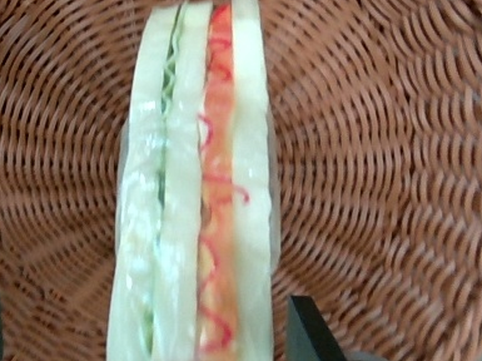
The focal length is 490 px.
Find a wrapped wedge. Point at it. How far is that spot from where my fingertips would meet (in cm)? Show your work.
Where the fingertips would meet: pixel (147, 302), depth ~ 16.3 cm
Wrapped wedge: pixel (192, 230), depth ~ 14.5 cm
Ahead = object depth - fingertip depth = 14.5 - 16.3 = -1.8 cm
Right of the fingertips ~ 1.5 cm
Down from the fingertips ~ -2.8 cm
Distance = sqrt(ahead**2 + right**2 + down**2) = sqrt((-1.8)**2 + 1.5**2 + (-2.8)**2) = 3.7 cm
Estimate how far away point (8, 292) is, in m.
0.26
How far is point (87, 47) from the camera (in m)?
0.23
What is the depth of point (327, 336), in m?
0.12
